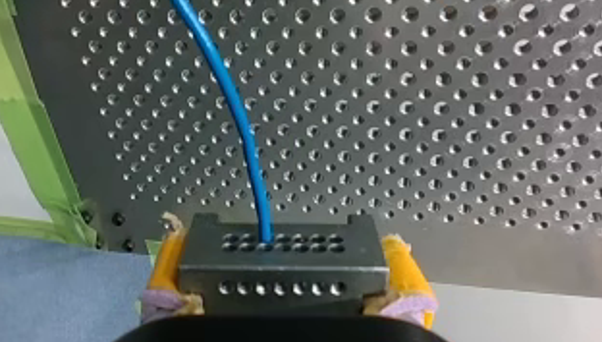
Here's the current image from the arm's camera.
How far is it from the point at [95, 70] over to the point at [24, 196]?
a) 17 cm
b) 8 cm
a
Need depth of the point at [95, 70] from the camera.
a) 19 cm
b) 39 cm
b
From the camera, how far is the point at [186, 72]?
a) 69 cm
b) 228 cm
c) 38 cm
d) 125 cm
c
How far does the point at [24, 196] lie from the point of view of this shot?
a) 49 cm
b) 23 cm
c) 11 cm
a
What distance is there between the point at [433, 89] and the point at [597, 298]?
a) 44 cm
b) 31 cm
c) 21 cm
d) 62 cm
c
